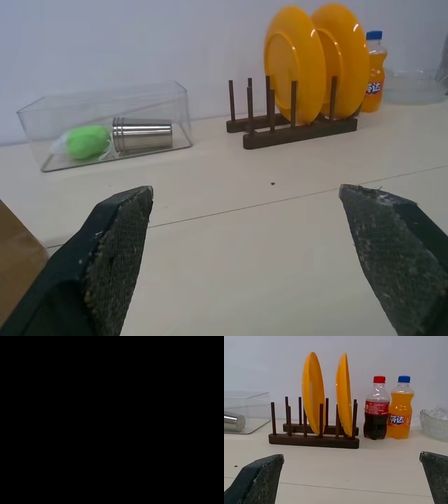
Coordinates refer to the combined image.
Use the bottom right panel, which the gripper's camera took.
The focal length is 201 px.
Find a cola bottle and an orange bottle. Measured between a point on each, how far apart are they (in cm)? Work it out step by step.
Cola bottle: at (375, 408), depth ≈ 47.7 cm
Orange bottle: at (399, 407), depth ≈ 48.9 cm
Difference across the image ≈ 6.2 cm
Depth difference = 48.9 - 47.7 = 1.2 cm
Straight-line distance = √(difference across the image² + depth difference²) = √(6.2² + 1.2²) = 6.3 cm
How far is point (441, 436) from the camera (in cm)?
51.2
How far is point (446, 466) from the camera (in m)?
0.082
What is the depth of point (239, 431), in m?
0.530
